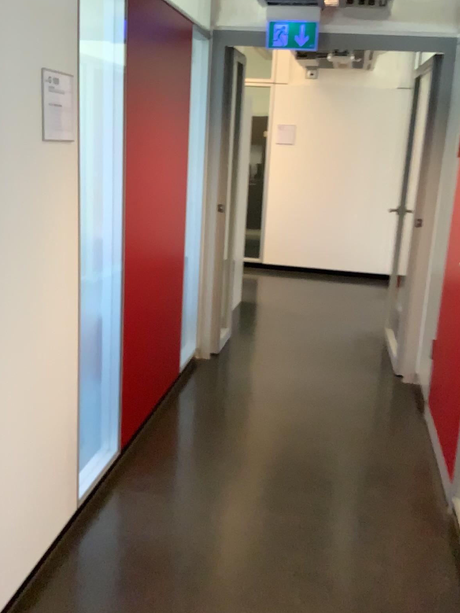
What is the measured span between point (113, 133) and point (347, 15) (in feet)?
6.50

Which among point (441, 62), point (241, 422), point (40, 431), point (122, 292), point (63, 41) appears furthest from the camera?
point (441, 62)

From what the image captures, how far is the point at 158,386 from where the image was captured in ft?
11.6

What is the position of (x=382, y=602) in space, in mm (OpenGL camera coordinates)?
(521, -1008, -2203)

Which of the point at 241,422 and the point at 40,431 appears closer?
the point at 40,431

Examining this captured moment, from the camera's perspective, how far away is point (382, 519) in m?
2.67

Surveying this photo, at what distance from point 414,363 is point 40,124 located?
2818 mm

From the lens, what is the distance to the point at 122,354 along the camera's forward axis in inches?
115

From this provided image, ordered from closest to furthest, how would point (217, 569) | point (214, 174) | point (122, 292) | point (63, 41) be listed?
1. point (63, 41)
2. point (217, 569)
3. point (122, 292)
4. point (214, 174)

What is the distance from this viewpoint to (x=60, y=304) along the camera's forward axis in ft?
7.15

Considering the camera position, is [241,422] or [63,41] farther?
[241,422]

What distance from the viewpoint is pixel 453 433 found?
297 cm

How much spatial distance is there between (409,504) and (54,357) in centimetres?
166

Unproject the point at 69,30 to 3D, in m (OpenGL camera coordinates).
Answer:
(-0.52, 0.90, -2.02)

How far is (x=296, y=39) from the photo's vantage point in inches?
149

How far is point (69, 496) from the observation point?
249cm

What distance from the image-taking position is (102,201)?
2.59 metres

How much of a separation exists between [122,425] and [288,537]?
0.96m

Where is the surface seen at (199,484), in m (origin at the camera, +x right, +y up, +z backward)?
(-0.14, -0.79, -2.87)

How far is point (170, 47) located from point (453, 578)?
8.70ft

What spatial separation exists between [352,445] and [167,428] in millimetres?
978

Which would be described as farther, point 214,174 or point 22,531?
point 214,174

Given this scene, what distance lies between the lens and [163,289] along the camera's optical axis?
3.48 m
